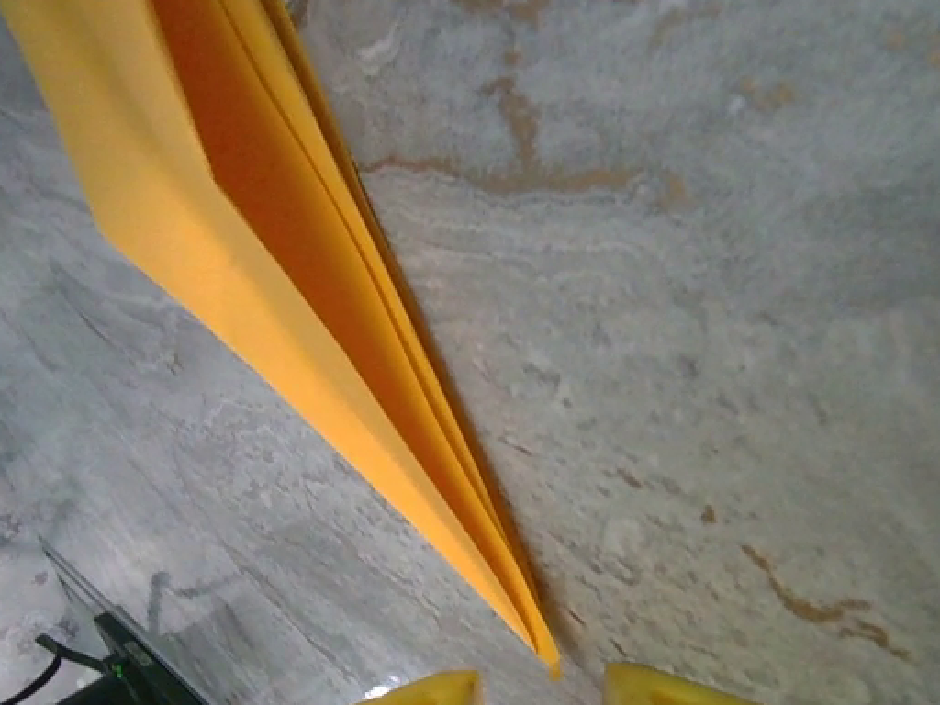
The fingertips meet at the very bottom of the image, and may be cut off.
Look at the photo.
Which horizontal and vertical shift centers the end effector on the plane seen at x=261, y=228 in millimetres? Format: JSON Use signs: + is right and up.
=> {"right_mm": -39, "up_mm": 55}
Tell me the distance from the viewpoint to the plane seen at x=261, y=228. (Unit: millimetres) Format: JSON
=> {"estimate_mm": 100}
